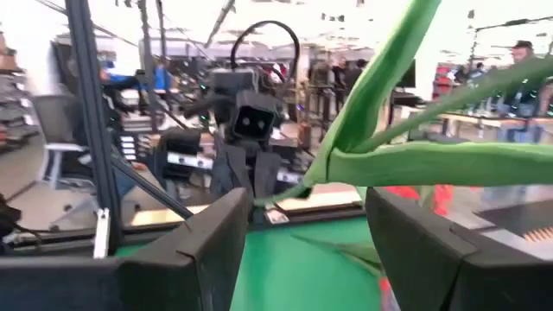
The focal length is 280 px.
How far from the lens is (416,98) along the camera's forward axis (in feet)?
12.785

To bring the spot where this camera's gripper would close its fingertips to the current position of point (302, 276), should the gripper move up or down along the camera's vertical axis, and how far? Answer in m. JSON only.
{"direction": "down", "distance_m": 0.248}

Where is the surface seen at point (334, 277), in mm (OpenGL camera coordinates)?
(128, -269, -606)

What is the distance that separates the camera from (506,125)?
2.810 meters

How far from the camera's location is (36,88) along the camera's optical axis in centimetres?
392.3

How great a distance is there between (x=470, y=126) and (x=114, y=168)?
11.630ft

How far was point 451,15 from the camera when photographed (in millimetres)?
3919

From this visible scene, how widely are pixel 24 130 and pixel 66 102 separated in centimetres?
314.6

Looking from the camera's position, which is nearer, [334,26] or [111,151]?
[111,151]

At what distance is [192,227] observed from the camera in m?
0.071

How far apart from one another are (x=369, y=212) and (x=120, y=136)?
2.170 meters

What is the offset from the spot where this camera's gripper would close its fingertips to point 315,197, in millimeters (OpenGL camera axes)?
(127, -133, -858)

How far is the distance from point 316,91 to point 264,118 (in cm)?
500.2

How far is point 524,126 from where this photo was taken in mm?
2824

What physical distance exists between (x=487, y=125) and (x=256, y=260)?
3.189 metres

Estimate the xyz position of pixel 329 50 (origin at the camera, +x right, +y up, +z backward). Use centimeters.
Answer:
(96.0, 183.6, -500.8)

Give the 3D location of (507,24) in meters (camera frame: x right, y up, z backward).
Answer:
(2.973, 1.649, -3.576)

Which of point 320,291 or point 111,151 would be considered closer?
point 320,291

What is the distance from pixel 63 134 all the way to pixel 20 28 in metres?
2.714

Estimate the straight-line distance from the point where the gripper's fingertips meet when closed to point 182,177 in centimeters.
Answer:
23.4

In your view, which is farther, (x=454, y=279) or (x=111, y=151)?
(x=111, y=151)

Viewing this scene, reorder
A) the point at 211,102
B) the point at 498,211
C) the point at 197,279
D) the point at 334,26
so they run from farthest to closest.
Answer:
the point at 334,26 → the point at 498,211 → the point at 211,102 → the point at 197,279

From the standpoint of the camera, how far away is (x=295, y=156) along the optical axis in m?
0.342

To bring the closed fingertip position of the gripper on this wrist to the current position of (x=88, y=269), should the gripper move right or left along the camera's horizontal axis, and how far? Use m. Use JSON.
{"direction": "left", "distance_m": 0.033}

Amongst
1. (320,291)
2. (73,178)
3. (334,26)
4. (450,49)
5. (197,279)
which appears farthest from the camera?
(334,26)

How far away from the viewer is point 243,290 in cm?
56.3

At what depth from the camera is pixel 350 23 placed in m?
4.879
